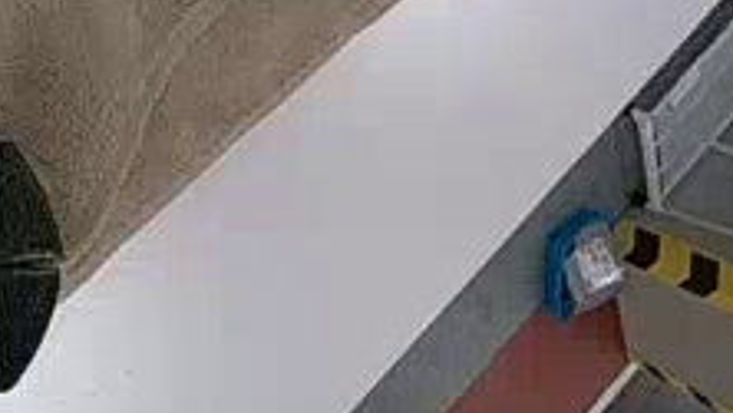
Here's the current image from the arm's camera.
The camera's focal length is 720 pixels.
Tell me which of the spot at (615, 302) and the spot at (437, 239) is more distant from the lens.
Answer:
the spot at (615, 302)
Depth-wise, the spot at (599, 87) or the spot at (123, 24): which comes first?
Answer:
the spot at (123, 24)
Give the depth of the spot at (632, 398) relative to the camera.
Answer:
310.9 cm
